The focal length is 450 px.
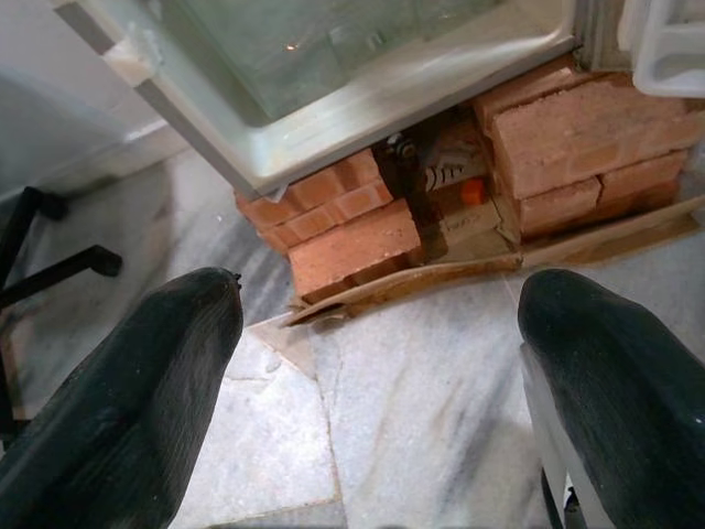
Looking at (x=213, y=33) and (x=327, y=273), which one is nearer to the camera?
(x=213, y=33)

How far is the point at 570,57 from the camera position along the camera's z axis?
1.692 ft

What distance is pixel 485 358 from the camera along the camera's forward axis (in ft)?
2.038

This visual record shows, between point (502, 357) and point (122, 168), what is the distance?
3.084 feet

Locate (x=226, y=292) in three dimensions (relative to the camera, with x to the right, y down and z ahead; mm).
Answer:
(-26, 6, 91)

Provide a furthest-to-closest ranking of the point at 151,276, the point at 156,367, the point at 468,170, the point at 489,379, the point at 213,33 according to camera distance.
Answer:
the point at 151,276 > the point at 468,170 > the point at 489,379 > the point at 213,33 > the point at 156,367

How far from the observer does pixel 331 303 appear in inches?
27.11

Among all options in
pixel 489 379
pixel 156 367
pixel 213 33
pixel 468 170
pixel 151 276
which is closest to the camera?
pixel 156 367

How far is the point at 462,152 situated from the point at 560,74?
238 mm

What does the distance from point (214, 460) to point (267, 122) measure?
0.511 m

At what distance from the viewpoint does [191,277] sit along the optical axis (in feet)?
0.289

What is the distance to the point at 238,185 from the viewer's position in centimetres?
56.7

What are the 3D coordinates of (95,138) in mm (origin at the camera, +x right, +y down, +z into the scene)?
(-574, -275, 990)

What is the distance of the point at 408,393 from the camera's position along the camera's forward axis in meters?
0.636

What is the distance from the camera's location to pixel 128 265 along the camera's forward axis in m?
0.934

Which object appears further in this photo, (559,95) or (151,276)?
(151,276)

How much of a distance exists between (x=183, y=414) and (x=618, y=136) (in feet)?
1.757

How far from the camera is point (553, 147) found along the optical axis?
0.498 meters

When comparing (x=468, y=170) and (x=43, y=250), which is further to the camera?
(x=43, y=250)

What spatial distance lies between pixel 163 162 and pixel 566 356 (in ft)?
3.612

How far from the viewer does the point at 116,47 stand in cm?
38.9

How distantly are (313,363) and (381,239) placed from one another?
8.69 inches

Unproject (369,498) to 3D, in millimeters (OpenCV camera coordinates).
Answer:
(19, 314, 597)
